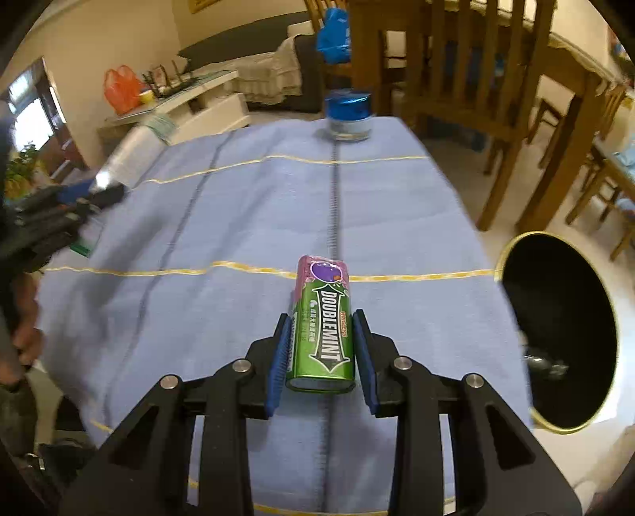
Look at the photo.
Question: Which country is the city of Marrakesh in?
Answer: Marrakesh is in Morocco.

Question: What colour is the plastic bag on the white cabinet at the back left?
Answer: Orange-red

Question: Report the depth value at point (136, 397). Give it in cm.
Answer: 12.1

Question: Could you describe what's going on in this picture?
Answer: A gripper is reaching over a cloth-covered surface in a home, with its two jaws on either side of a small container. Wooden chairs and a table stand behind it, along with a dark sofa and a white cabinet. An open bin sits on the floor to the right, and part of another gripper shows on the left.

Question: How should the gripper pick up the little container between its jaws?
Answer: Squeeze its sides gently, then lift

